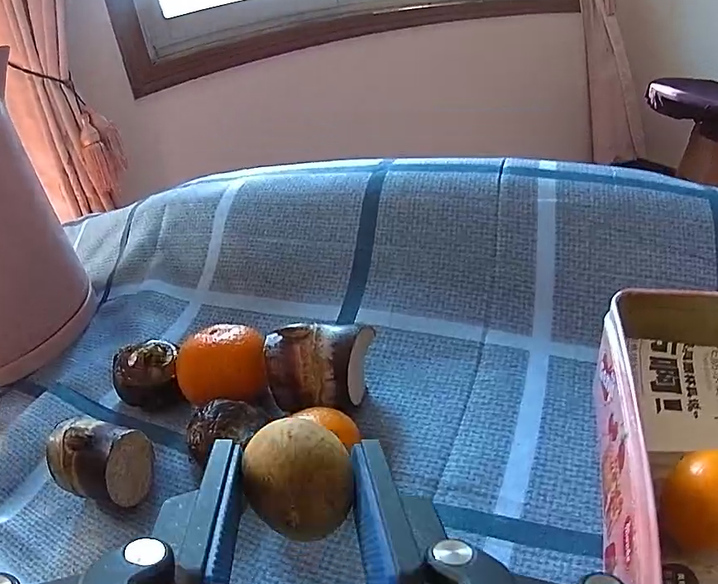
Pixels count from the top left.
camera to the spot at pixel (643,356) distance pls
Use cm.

21.0

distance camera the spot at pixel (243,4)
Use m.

1.083

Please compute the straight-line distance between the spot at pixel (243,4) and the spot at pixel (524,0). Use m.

1.101

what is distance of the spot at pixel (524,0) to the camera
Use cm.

159.7

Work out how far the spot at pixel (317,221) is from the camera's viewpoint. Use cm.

31.5

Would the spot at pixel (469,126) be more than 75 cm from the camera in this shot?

yes

